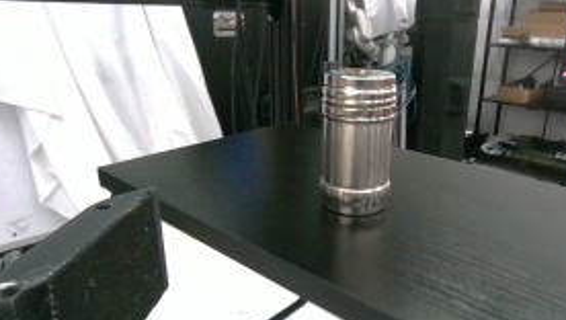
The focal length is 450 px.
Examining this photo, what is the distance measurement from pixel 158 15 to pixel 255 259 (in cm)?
181.2

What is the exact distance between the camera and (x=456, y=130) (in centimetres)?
244.0

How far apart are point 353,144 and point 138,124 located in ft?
5.852

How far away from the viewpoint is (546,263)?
19.9 cm

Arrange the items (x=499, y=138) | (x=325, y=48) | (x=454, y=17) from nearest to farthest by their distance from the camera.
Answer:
(x=454, y=17) < (x=325, y=48) < (x=499, y=138)

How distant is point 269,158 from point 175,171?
7.2 centimetres

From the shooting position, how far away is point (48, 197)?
1779 mm

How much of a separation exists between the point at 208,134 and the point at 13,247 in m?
0.862

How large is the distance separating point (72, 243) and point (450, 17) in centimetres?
243.8

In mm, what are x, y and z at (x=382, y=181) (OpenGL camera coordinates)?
(58, -12, -252)

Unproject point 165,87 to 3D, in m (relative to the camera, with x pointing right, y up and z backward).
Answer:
(-0.481, 0.300, -1.931)

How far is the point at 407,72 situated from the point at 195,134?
114.7cm

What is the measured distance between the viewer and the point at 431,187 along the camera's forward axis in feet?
0.972

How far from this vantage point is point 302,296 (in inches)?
8.13

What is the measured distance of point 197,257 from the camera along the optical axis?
0.638 m

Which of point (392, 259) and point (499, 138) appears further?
point (499, 138)

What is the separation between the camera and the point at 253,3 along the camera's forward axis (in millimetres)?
1358

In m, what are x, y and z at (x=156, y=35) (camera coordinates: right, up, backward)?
(-0.500, 0.498, -1.886)

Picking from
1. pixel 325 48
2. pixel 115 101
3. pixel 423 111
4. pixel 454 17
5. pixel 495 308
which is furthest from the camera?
pixel 325 48

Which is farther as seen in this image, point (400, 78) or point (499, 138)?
point (499, 138)

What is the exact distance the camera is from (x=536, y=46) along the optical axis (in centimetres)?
258.4

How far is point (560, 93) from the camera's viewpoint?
261.5 cm

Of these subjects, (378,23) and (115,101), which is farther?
(378,23)
